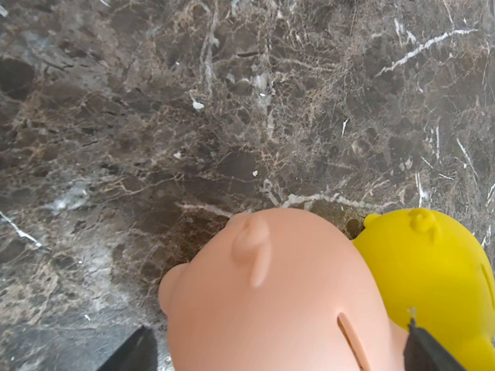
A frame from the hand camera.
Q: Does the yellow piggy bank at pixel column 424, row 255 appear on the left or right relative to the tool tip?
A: It's right for the yellow piggy bank.
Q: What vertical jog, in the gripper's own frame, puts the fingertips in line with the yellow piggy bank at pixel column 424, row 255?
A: Shift 52 millimeters down.
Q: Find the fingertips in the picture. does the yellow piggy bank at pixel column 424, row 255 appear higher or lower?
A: The yellow piggy bank at pixel column 424, row 255 is higher in the picture.
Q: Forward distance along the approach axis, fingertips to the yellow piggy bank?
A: Roughly 97 millimeters.
